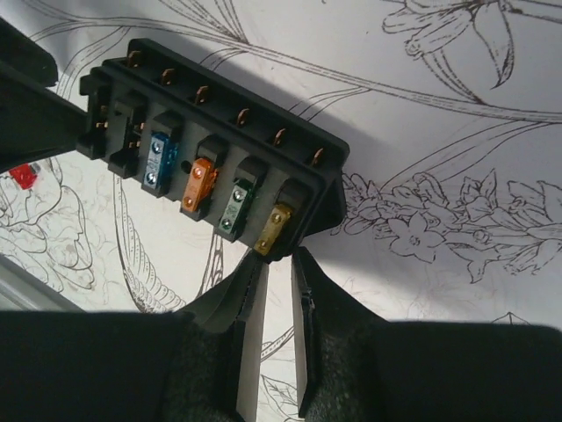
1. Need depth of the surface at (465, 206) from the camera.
Around 12.2 centimeters.
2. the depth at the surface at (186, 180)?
Around 13.0 centimeters.
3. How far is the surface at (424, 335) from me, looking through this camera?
Around 3.3 centimeters.
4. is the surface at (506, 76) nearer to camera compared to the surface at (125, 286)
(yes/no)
Yes.
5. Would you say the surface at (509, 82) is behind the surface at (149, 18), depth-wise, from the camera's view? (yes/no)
No.
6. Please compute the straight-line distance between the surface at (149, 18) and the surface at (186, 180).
Around 6.6 centimeters.
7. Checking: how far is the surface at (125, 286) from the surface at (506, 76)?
Around 21.7 centimeters.
